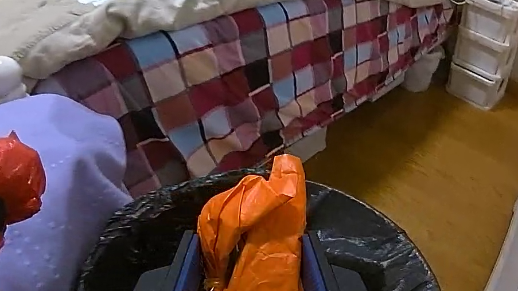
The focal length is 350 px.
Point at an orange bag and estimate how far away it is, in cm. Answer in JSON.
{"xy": [254, 249], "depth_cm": 11.1}
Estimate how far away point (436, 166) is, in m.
1.163
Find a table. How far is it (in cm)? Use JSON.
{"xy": [57, 197], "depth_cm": 23.5}
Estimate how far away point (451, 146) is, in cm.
124.6
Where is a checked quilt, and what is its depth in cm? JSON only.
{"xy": [251, 59], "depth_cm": 66.6}
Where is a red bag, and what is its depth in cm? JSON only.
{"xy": [7, 179], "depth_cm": 13.5}
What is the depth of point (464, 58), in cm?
141.6
